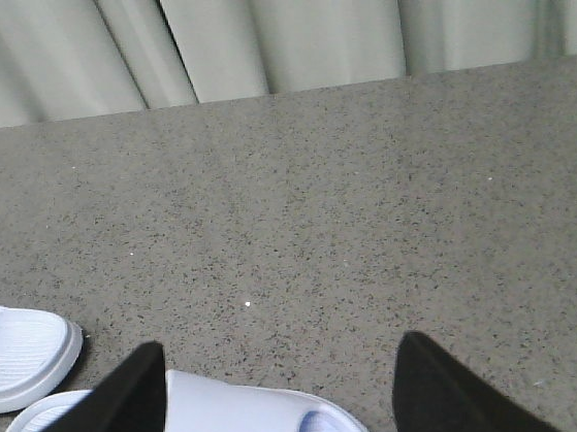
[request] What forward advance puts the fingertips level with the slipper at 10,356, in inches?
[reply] 9 inches.
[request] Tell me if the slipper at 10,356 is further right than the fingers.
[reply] Nope.
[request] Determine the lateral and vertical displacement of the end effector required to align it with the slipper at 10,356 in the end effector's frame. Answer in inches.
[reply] 8 inches to the left / 6 inches down.
